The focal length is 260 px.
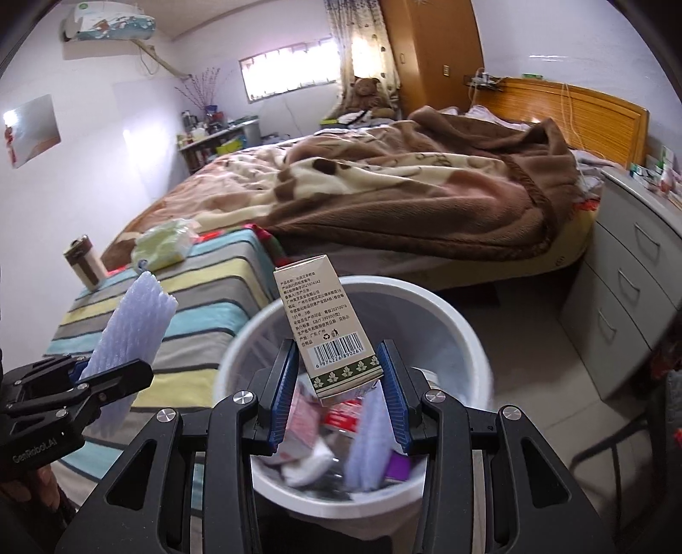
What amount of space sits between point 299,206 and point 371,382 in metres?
0.569

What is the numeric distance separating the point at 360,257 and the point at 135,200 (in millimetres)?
1882

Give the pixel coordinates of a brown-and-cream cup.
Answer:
[85, 264]

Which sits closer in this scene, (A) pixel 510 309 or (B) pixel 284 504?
(B) pixel 284 504

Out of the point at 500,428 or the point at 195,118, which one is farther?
the point at 195,118

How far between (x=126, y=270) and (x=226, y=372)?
480mm

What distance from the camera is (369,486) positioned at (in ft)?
0.523

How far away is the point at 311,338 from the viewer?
0.114 m

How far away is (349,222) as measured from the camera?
19.94 inches

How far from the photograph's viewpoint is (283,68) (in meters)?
1.916

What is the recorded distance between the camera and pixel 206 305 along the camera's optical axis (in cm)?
32.1

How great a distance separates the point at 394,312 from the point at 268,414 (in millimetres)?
232

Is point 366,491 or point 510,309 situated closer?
point 366,491

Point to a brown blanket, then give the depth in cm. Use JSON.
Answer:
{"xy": [426, 188], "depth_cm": 59.4}

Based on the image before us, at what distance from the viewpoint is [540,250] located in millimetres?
445

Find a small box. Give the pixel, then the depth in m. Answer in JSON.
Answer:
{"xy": [328, 324], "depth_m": 0.118}

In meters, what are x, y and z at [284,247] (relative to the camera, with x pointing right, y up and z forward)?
(-0.104, 0.072, 0.531)

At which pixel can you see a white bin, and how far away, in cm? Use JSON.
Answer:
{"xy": [465, 337], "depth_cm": 20.6}

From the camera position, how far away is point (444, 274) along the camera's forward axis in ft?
1.748

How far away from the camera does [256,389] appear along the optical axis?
0.276 feet

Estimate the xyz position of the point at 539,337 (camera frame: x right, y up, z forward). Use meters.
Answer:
(0.695, -0.187, 0.681)
